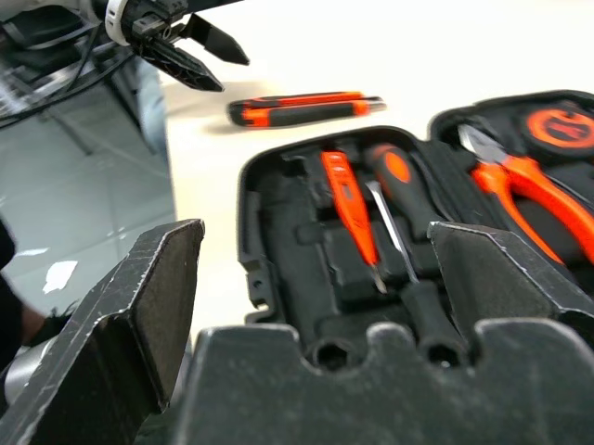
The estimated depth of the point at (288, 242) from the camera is 25.6 cm.
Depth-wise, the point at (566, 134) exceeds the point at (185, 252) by 17.4 cm.
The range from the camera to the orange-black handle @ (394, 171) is 26.1 cm.
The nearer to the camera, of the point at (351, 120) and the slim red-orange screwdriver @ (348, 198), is the slim red-orange screwdriver @ (348, 198).
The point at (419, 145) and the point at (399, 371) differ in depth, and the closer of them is the point at (399, 371).
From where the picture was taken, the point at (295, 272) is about 24.0 cm away.
